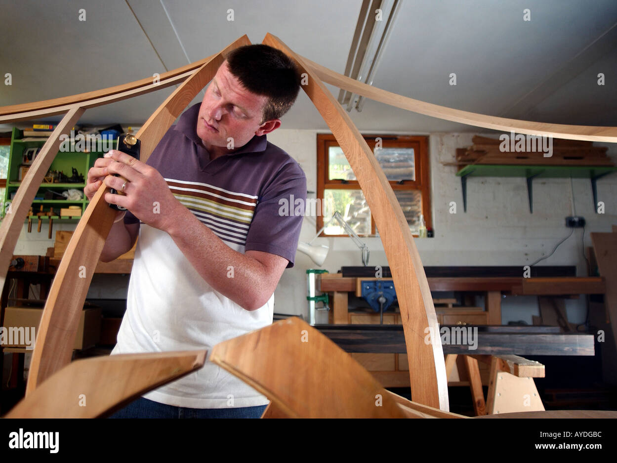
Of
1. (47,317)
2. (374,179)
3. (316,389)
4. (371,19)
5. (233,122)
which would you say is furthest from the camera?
(371,19)

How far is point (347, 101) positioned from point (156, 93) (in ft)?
6.49

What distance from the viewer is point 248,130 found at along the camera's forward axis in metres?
1.02

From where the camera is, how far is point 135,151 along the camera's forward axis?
0.75 m

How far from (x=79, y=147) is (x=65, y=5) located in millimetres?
2062

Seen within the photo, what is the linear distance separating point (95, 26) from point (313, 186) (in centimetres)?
260

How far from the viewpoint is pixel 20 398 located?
3.37 metres

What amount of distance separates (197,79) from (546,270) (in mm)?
4546

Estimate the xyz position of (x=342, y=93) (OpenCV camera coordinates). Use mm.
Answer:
(340, -1405, 3661)

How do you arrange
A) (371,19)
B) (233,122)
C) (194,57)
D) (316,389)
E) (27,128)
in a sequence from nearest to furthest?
(316,389) < (233,122) < (371,19) < (194,57) < (27,128)

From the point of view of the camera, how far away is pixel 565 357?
389 centimetres

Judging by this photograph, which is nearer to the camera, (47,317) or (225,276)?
(47,317)

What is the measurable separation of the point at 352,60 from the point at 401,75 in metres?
0.53

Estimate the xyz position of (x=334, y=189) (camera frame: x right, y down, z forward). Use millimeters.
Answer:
(322, -525, 4448)

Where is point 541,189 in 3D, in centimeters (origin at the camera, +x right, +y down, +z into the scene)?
(291, -52, 452)

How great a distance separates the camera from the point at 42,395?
0.35 m

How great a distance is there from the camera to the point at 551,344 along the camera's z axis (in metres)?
2.04

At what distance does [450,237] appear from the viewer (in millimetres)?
4430

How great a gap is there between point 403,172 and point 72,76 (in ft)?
12.1

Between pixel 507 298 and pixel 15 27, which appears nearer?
pixel 15 27

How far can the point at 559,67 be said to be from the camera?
10.6 ft

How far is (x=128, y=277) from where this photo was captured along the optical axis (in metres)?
4.26
